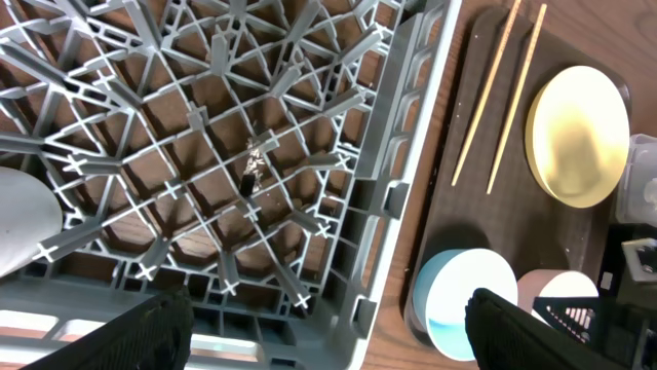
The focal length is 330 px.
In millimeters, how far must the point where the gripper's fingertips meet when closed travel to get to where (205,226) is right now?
227

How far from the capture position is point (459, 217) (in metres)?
0.40

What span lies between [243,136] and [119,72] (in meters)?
0.11

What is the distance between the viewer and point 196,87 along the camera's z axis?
291 millimetres

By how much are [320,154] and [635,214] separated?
1.659ft

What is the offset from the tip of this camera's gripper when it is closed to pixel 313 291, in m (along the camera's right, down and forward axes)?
(-0.016, 0.071, 0.234)

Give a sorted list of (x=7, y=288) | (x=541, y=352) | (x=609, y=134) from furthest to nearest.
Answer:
(x=609, y=134) → (x=7, y=288) → (x=541, y=352)

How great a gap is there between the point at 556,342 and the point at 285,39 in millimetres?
305

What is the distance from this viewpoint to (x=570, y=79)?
0.44 metres

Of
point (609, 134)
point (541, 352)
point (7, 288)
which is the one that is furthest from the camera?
point (609, 134)

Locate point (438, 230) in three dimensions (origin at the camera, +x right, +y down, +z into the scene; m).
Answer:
(0.125, 0.053, 0.388)

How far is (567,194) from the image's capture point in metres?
0.45

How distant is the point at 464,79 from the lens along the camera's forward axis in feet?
1.28

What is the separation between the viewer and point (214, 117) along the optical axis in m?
0.29

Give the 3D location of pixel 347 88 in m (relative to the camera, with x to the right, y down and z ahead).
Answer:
(0.016, -0.097, 0.335)

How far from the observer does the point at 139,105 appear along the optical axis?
0.27m

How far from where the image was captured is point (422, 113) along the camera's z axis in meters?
0.26

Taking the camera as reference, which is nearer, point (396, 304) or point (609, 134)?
point (396, 304)

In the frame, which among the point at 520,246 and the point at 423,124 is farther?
the point at 520,246

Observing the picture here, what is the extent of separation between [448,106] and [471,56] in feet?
0.23

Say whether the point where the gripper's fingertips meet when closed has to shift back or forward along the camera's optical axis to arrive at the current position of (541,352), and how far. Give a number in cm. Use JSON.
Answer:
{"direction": "back", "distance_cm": 3.2}

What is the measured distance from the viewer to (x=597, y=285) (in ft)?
1.53

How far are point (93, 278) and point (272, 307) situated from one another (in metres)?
0.15

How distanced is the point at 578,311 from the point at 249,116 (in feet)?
1.28

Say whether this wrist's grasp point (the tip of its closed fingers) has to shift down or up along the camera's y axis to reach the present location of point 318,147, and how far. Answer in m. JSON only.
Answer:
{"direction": "up", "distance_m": 0.071}

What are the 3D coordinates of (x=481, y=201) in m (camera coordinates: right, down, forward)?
(0.184, 0.020, 0.407)
